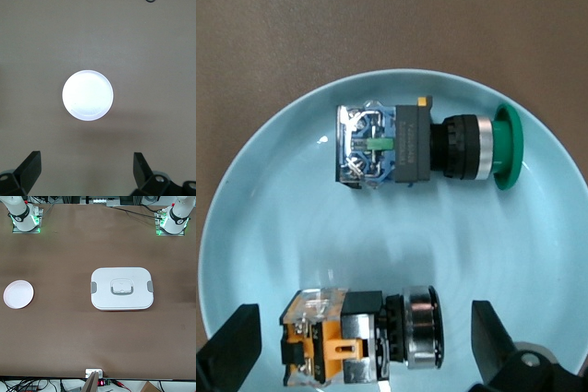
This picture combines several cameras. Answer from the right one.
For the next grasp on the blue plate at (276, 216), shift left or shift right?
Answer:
Left
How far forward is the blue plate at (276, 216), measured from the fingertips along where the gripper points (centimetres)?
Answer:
1.5 cm
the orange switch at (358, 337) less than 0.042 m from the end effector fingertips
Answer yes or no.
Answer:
Yes
